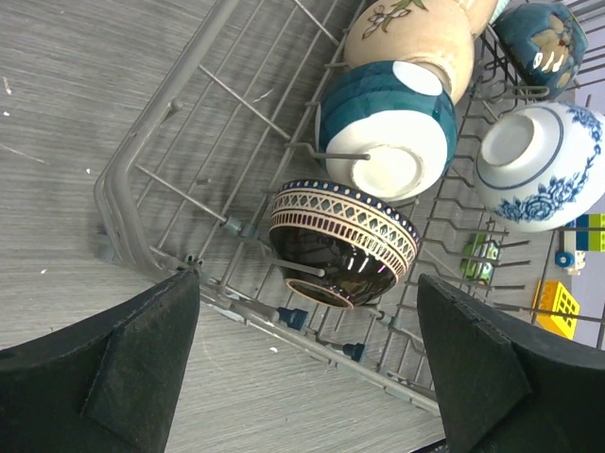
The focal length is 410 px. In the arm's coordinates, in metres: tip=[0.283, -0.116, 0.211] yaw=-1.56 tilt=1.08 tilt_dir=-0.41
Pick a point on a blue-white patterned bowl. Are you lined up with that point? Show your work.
Blue-white patterned bowl: at (551, 143)
Spot straight below the gripper: (148, 266)
Error right in the picture ≈ 0.235 m
Error up in the picture ≈ 0.092 m
Picture right, in the arm's axes = (cos(yaw), sin(yaw)) = (cos(-1.56), sin(-1.56)) = (0.011, -1.000)
Picture up, in the arm's axes = (-sin(yaw), cos(yaw)) = (1.000, 0.011)
Move = error right × picture right + error up × picture up = 0.235 × (0.011, -1.000) + 0.092 × (1.000, 0.011) = (0.095, -0.234) m
Target = tip + move = (0.283, -0.116) + (0.095, -0.234) = (0.378, -0.350) m
Distance to move = √(0.095² + (-0.234)²) = 0.253 m
Lined up (within 0.02 m)? 0.253 ≥ 0.02, so no
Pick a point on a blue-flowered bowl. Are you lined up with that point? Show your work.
Blue-flowered bowl: at (538, 28)
Spot straight below the gripper: (148, 266)
Error right in the picture ≈ 0.354 m
Error up in the picture ≈ 0.250 m
Picture right, in the arm's axes = (cos(yaw), sin(yaw)) = (cos(-1.56), sin(-1.56)) = (0.011, -1.000)
Picture up, in the arm's axes = (-sin(yaw), cos(yaw)) = (1.000, 0.011)
Move = error right × picture right + error up × picture up = 0.354 × (0.011, -1.000) + 0.250 × (1.000, 0.011) = (0.254, -0.351) m
Target = tip + move = (0.283, -0.116) + (0.254, -0.351) = (0.537, -0.467) m
Distance to move = √(0.254² + (-0.351)²) = 0.433 m
Lined up (within 0.02 m)? 0.433 ≥ 0.02, so no
